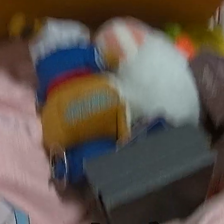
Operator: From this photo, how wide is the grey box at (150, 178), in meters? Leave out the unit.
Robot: 0.072
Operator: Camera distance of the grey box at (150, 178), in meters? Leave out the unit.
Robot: 0.166
